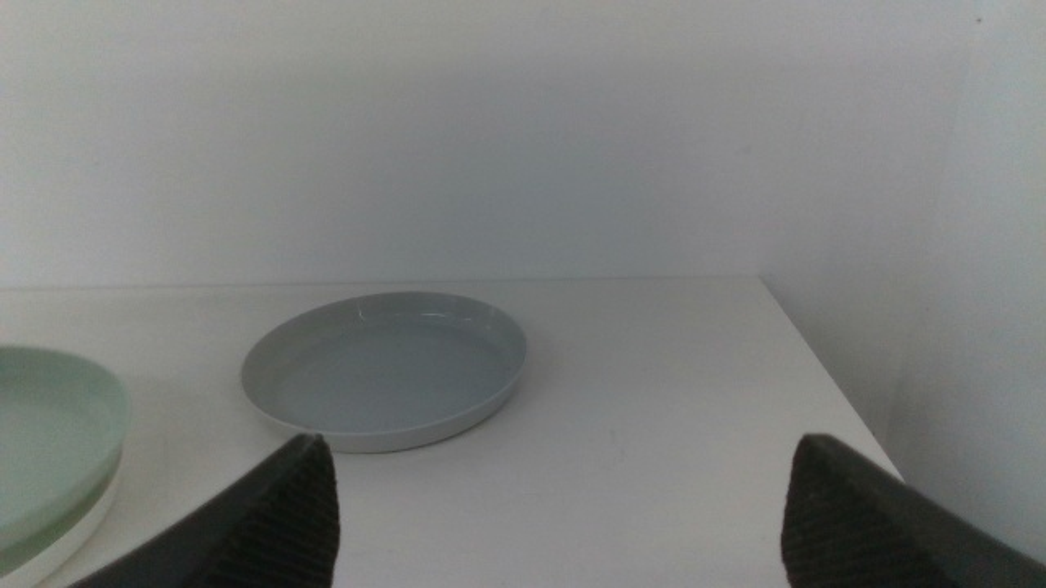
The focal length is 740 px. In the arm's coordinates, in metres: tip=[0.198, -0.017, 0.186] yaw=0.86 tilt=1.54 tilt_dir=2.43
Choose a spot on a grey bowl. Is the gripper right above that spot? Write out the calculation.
Grey bowl: at (389, 368)
Going straight down, the gripper lands: below the image
Error right in the image ≈ -0.104 m
Error up in the image ≈ 0.357 m
Image right, in the arm's axes = (cos(yaw), sin(yaw)) = (cos(0.86), sin(0.86)) = (0.652, 0.758)
Image up, in the arm's axes = (-sin(yaw), cos(yaw)) = (-0.758, 0.652)
Move = error right * image right + error up * image up = -0.104 * (0.652, 0.758) + 0.357 * (-0.758, 0.652) = (-0.338, 0.154) m
Goal = tip + move = (0.198, -0.017) + (-0.338, 0.154) = (-0.140, 0.137) m
Length of the move = sqrt((-0.338)^2 + 0.154^2) = 0.371 m
Lined up (within 0.02 m)? 0.371 >= 0.02, so no
